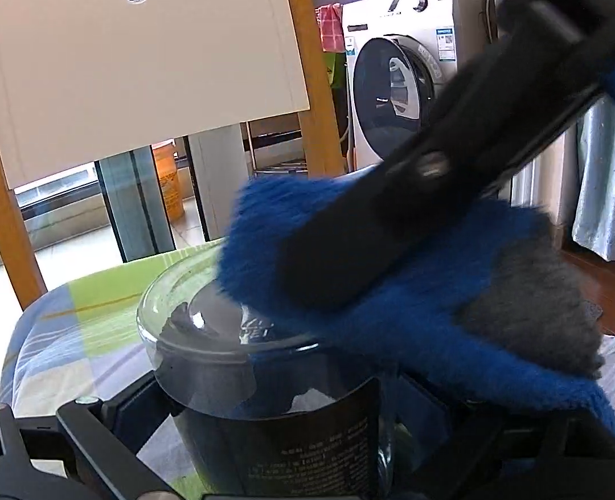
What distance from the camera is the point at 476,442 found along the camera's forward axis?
7.7 centimetres

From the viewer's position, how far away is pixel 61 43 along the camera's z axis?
1.262 feet

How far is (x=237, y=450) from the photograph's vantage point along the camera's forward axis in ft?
0.339

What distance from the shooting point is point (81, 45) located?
397mm

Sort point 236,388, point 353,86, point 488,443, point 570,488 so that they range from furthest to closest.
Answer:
point 353,86
point 236,388
point 488,443
point 570,488

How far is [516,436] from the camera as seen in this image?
8.2cm

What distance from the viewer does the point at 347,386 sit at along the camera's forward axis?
103mm

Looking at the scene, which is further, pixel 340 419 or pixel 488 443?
pixel 340 419

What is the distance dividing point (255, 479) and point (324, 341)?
0.152 feet

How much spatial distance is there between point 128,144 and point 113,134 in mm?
23

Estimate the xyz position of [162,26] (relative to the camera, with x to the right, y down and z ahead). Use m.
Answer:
(-0.168, -0.268, 0.436)

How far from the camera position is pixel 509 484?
5.9cm

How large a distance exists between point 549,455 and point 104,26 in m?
0.531

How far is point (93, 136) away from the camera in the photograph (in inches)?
17.19

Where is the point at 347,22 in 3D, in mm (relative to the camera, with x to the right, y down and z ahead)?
(161, -891, 1497)

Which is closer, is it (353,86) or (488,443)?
(488,443)

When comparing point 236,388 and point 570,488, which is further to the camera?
point 236,388

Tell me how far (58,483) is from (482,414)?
0.091m

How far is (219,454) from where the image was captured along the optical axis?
0.349 feet

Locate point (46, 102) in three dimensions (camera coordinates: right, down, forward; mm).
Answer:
(-291, -173, 398)

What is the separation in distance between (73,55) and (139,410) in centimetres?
44.9

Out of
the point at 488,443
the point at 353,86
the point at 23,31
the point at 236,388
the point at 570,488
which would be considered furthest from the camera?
the point at 353,86

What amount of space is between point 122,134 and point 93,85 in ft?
0.232
